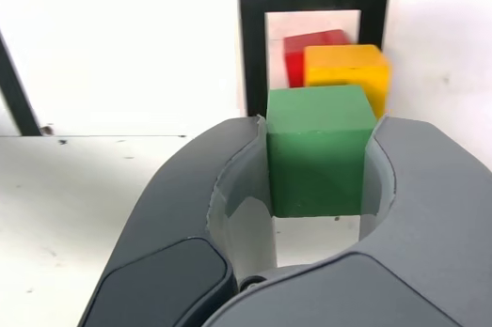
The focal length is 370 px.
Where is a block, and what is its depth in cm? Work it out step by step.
Location: (360, 65)
Endpoints: (305, 82), (388, 82)
Apparent size = 388 - 305 = 83 px
Real size ≈ 4.1 cm
Distance from the camera = focal length × real size / apparent size = 370 × 4.1 / 83 = 18.3 cm
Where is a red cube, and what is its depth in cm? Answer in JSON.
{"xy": [295, 43], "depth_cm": 23.4}
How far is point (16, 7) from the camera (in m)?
0.248
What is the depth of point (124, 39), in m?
0.257
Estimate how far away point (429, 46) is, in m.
0.250
